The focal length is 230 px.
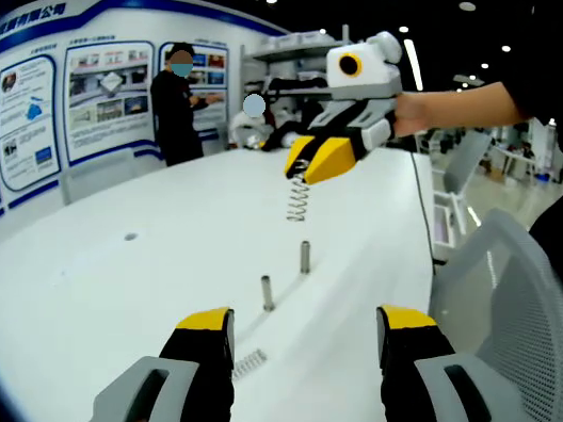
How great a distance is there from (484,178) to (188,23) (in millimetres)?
5539

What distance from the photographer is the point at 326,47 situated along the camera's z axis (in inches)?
78.48

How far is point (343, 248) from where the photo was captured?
1.366 ft

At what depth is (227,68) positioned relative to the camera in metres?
2.38

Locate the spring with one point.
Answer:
(296, 198)

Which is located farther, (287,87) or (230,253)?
(287,87)

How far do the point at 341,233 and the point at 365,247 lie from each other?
67 millimetres

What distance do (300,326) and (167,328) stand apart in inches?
7.08

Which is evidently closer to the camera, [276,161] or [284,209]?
[284,209]

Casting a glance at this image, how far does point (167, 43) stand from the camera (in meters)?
1.63

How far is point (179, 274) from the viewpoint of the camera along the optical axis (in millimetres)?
356

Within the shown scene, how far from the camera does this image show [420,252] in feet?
1.26

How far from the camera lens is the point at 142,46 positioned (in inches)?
56.47

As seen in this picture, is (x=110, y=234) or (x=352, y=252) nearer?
(x=352, y=252)

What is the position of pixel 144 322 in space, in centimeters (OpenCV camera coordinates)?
(-20.0, 16.0, 25.4)

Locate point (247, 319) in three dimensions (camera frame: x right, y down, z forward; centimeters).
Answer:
(-4.7, 14.5, 27.8)

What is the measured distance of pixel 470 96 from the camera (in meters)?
0.20

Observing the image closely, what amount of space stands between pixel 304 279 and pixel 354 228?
200 mm
